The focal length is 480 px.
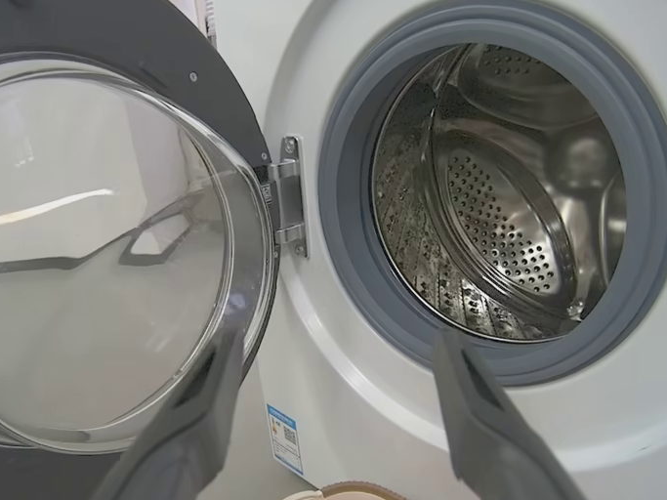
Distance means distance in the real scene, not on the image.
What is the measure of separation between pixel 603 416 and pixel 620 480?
0.160 feet

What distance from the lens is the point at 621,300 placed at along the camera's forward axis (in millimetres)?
347

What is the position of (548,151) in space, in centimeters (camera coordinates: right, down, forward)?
(29.8, -13.7, 68.1)

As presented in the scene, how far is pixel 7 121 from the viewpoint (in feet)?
1.010

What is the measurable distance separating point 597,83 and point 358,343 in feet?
1.140

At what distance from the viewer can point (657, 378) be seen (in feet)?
1.144

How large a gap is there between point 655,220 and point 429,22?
21.8 cm

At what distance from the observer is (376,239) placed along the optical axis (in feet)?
1.843

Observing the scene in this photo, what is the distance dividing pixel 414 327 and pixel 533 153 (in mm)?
343

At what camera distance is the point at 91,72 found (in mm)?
356

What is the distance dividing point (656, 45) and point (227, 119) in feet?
1.115

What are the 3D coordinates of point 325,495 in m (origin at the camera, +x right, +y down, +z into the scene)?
(-0.010, 0.275, 0.529)

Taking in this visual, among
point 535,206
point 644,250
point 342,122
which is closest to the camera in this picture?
point 644,250

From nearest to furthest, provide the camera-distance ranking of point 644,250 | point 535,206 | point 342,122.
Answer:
point 644,250, point 342,122, point 535,206

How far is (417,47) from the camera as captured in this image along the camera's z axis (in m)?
0.394

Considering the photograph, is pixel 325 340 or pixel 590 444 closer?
pixel 590 444

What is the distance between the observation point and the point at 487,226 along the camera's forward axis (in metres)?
0.748

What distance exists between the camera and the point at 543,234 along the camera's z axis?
2.364 ft

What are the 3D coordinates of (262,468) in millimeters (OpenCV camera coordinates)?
(-113, 341, 736)

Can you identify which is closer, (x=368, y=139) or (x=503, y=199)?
(x=368, y=139)

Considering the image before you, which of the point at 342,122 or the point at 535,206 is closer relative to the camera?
the point at 342,122

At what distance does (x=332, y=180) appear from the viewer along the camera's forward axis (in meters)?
0.501

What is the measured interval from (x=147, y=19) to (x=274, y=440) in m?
0.573
